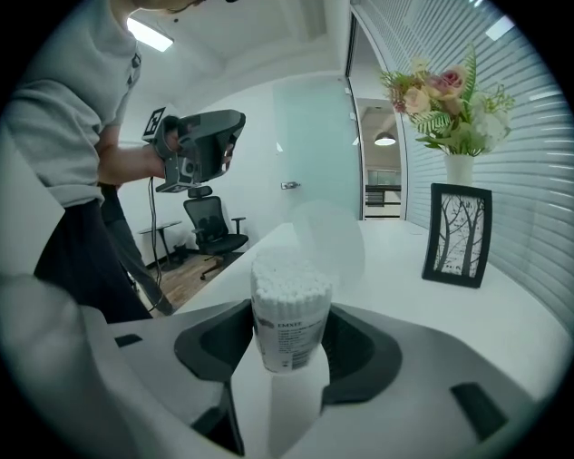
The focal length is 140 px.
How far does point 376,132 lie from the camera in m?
1.56

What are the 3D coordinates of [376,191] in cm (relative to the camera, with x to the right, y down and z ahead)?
(124.1, -52.3, 165.4)

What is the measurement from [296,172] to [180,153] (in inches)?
58.20

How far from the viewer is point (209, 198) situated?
1.73 meters

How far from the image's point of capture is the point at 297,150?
1.45 m

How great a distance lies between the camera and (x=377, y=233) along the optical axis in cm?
41.0

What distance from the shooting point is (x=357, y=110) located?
1145 millimetres

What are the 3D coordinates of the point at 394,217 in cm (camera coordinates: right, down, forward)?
(159.6, -18.3, 170.7)

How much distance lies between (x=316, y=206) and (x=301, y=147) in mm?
715

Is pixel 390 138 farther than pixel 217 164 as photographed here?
Yes

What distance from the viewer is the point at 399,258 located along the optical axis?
237mm

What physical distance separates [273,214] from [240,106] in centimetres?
160.1

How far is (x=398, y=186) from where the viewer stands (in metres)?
1.54

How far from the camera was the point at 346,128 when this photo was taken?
1.25 meters

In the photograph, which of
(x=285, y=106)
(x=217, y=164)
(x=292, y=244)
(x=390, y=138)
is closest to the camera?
(x=217, y=164)

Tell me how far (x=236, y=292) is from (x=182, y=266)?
7.738 ft

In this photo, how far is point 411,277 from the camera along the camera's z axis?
0.18m

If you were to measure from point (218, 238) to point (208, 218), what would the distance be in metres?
0.30

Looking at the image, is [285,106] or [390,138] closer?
[285,106]

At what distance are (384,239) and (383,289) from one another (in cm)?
23.5

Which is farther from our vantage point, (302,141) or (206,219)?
(206,219)

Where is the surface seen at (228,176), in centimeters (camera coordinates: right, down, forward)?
(-82.1, -75.2, 177.9)

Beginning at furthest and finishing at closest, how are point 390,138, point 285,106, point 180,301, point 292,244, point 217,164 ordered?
point 390,138, point 285,106, point 180,301, point 292,244, point 217,164
